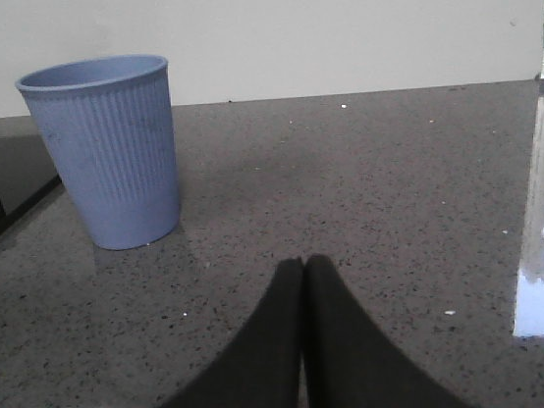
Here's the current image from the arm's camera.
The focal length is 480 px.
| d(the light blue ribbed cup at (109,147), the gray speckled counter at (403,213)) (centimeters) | 17.9 |
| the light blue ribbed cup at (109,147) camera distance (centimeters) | 26.3 |
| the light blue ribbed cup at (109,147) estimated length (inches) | 4.9 |
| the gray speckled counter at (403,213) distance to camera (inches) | 12.1 |
